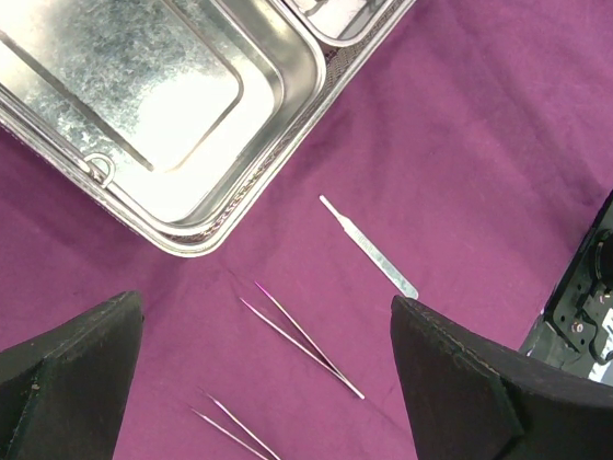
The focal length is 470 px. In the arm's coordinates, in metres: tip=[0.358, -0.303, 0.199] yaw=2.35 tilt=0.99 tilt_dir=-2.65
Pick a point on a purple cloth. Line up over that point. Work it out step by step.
Purple cloth: pixel (471, 147)
Spot straight below the gripper: (161, 288)
Error right in the image ≈ 0.275 m
Error up in the image ≈ 0.123 m
Image right, in the arm's axes = (cos(yaw), sin(yaw)) = (cos(2.35), sin(2.35)) = (-0.703, 0.711)
Image up, in the arm's axes = (-sin(yaw), cos(yaw)) = (-0.711, -0.703)
Move = error right * image right + error up * image up = 0.275 * (-0.703, 0.711) + 0.123 * (-0.711, -0.703) = (-0.281, 0.109) m
Target = tip + move = (0.358, -0.303) + (-0.281, 0.109) = (0.077, -0.194) m
Length of the move = sqrt((-0.281)^2 + 0.109^2) = 0.301 m
Lined up before moving (within 0.02 m)? 0.301 >= 0.02, so no
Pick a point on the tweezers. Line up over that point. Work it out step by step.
Tweezers: pixel (319, 357)
Spot straight below the gripper: (161, 288)
Error right in the image ≈ 0.120 m
Error up in the image ≈ -0.054 m
Image right, in the arm's axes = (cos(yaw), sin(yaw)) = (cos(2.35), sin(2.35)) = (-0.703, 0.711)
Image up, in the arm's axes = (-sin(yaw), cos(yaw)) = (-0.711, -0.703)
Move = error right * image right + error up * image up = 0.120 * (-0.703, 0.711) + (-0.054) * (-0.711, -0.703) = (-0.046, 0.123) m
Target = tip + move = (0.358, -0.303) + (-0.046, 0.123) = (0.312, -0.180) m
Length of the move = sqrt((-0.046)^2 + 0.123^2) = 0.131 m
Lined up before moving (within 0.02 m)? 0.131 >= 0.02, so no
